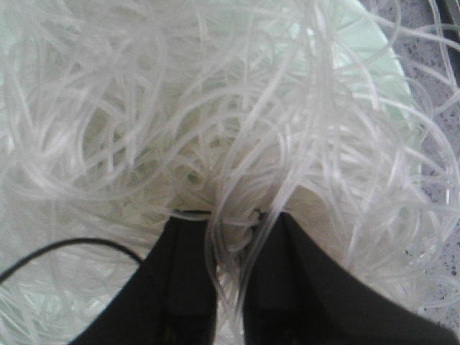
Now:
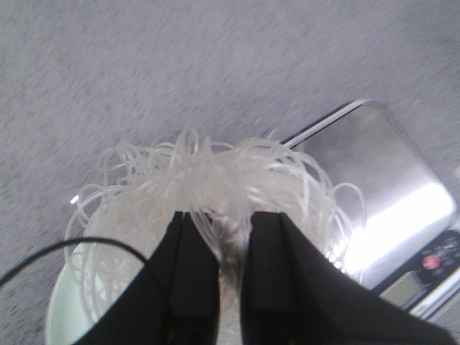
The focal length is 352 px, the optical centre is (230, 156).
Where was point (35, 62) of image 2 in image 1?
out of view
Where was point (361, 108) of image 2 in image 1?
out of view
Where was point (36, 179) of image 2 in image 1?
out of view
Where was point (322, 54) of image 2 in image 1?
out of view
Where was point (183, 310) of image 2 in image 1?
on the gripper
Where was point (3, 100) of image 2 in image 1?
out of view
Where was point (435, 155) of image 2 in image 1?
out of view
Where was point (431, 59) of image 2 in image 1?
out of view
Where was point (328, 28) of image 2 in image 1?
out of view
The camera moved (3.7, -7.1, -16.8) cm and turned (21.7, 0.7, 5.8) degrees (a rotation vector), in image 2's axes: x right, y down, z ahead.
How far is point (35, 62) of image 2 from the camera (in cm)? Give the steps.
Match in image 1: out of view, so can't triangulate
Depth ≈ 36.2 cm
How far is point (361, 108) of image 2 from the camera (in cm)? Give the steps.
Match in image 1: out of view, so can't triangulate
Depth ≈ 40.5 cm
